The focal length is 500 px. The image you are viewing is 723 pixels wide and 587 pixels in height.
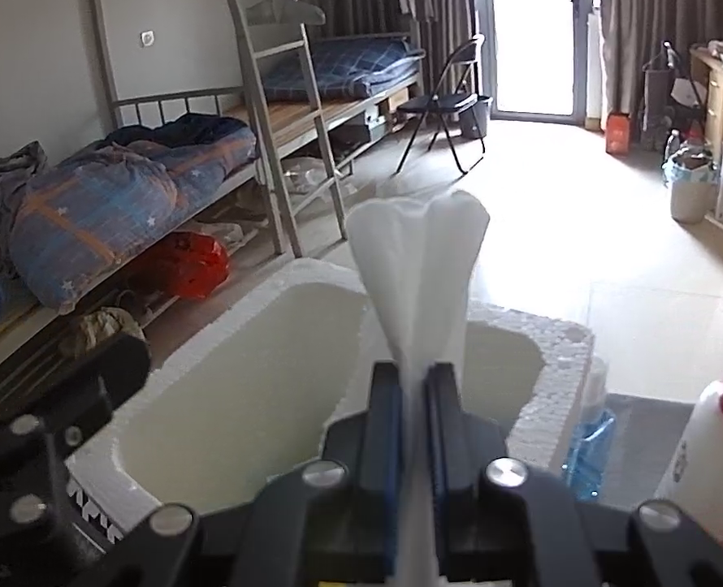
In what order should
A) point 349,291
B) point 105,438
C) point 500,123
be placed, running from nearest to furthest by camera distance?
1. point 105,438
2. point 349,291
3. point 500,123

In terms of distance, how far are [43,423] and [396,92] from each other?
329.3 centimetres

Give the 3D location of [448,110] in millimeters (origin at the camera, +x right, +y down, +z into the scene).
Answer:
(486, -1043, 2687)

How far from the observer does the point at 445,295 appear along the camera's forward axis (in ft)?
0.42

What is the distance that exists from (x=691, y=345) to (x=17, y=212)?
206.1 cm

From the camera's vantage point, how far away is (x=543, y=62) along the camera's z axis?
3.17 meters

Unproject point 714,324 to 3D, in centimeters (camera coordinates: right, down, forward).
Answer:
(122.3, 13.6, 142.6)

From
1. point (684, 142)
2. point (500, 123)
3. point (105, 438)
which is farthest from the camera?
point (500, 123)

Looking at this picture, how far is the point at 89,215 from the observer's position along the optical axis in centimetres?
112.9

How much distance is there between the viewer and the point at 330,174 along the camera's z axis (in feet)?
6.92

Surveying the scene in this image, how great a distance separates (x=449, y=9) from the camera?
3035 millimetres

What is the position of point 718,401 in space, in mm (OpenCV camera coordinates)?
(145, 49, 163)

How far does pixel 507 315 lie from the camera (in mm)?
217

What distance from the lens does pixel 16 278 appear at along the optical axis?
1.26m

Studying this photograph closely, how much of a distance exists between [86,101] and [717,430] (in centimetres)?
263.7

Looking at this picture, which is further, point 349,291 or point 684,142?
point 684,142

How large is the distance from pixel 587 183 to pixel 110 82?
257.6cm

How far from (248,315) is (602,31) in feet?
11.34

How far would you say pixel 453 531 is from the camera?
7.3cm

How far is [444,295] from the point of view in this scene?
0.13 m

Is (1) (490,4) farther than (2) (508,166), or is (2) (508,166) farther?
(1) (490,4)

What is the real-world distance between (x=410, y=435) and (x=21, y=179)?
1.95 metres
